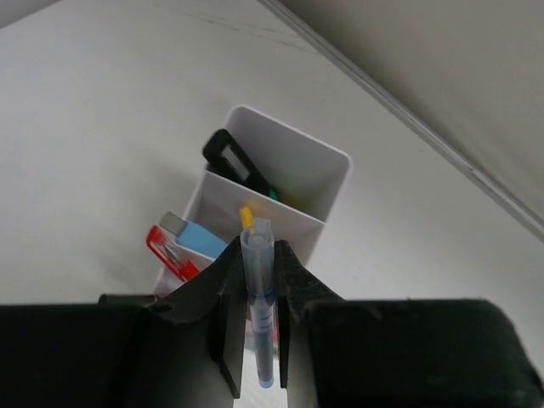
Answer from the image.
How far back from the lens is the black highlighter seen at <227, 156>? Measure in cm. 22.4
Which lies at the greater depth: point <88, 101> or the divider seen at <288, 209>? point <88, 101>
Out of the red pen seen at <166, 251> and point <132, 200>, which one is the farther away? point <132, 200>
